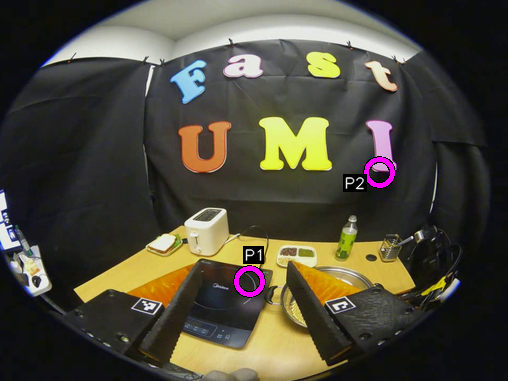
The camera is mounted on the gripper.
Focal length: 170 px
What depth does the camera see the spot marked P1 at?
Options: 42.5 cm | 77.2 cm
42.5 cm
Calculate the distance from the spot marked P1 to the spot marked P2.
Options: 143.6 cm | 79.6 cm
79.6 cm
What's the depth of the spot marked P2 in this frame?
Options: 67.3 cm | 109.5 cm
67.3 cm
